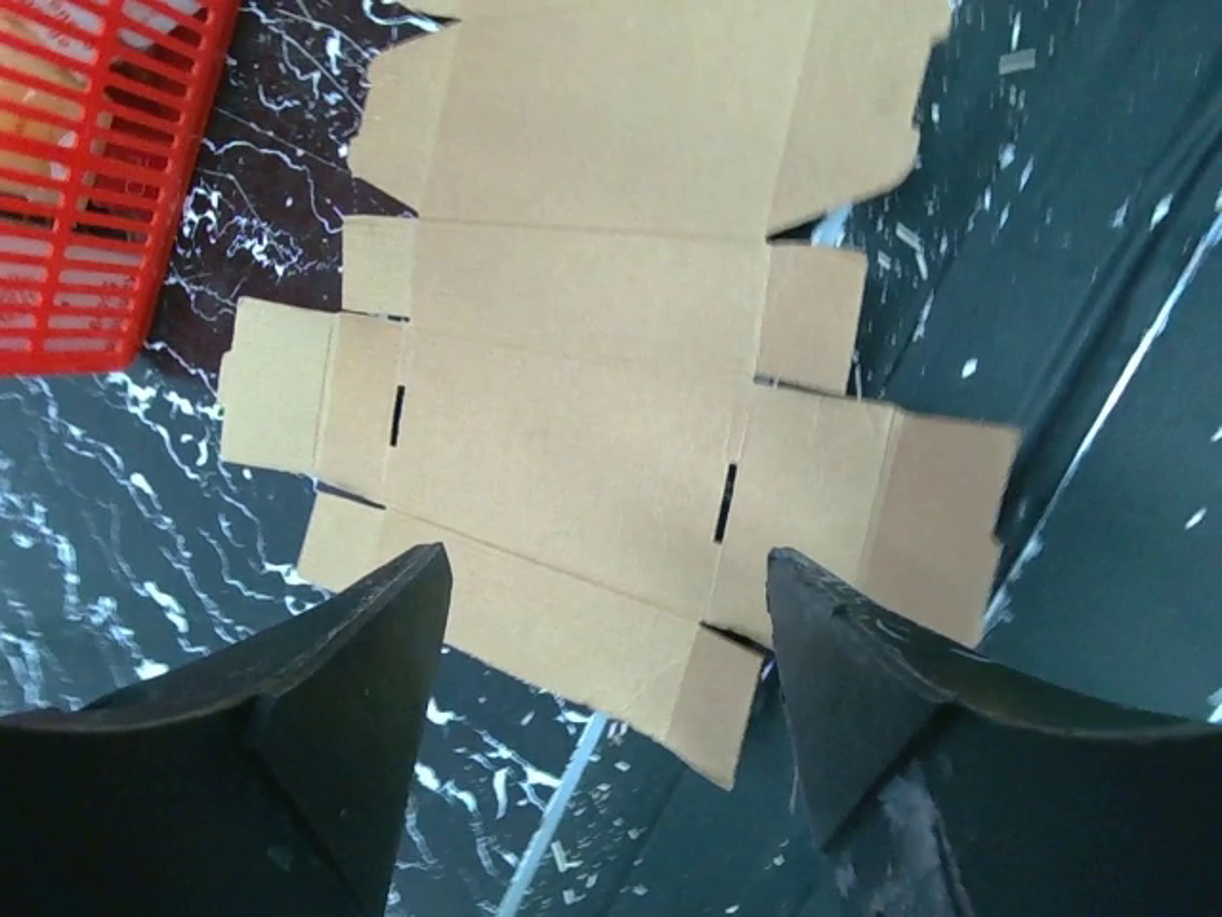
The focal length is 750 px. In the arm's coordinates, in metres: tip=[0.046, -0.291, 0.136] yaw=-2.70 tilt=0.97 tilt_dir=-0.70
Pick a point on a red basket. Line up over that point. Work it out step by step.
Red basket: pixel (107, 81)
Where the gripper would land: (796, 518)
Gap right in the picture ≈ -0.351 m
Gap up in the picture ≈ 0.211 m
Picture right, in the arm's axes = (cos(yaw), sin(yaw)) = (cos(-2.70), sin(-2.70)) = (-0.904, -0.427)
Picture up, in the arm's axes = (-sin(yaw), cos(yaw)) = (0.427, -0.904)
Move = gap right · picture right + gap up · picture up = -0.351 · (-0.904, -0.427) + 0.211 · (0.427, -0.904) = (0.407, -0.041) m
New position = tip + move = (0.046, -0.291) + (0.407, -0.041) = (0.453, -0.332) m
Length of the move = √(0.407² + (-0.041)²) = 0.409 m
Lined up before moving (within 0.02 m)? 0.409 ≥ 0.02, so no
